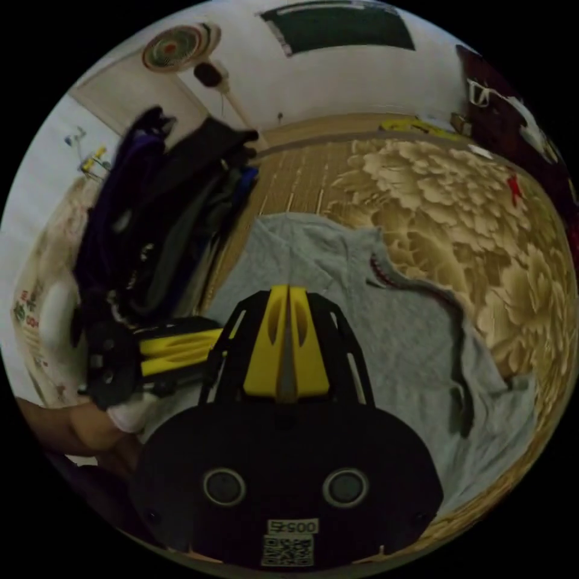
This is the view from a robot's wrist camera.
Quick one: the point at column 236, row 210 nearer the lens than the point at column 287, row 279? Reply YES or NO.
NO.
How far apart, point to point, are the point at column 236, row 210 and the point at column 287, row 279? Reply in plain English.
The distance from the point at column 236, row 210 to the point at column 287, row 279 is 10.5 inches.
